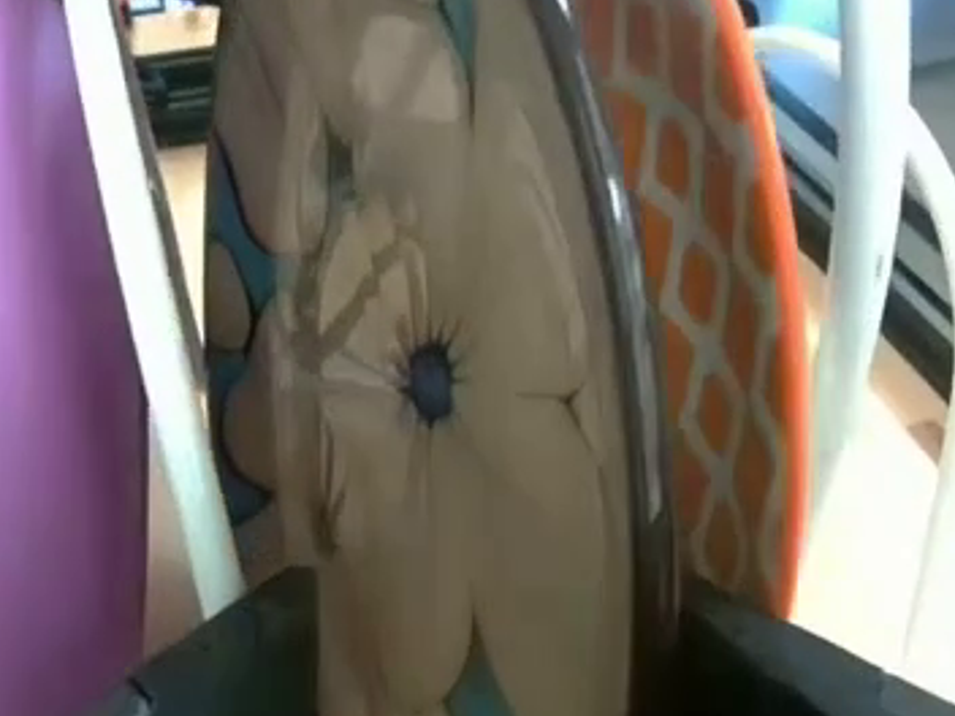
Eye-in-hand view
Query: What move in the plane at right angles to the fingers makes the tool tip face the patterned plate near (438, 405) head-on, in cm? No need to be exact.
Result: left by 1 cm, up by 3 cm
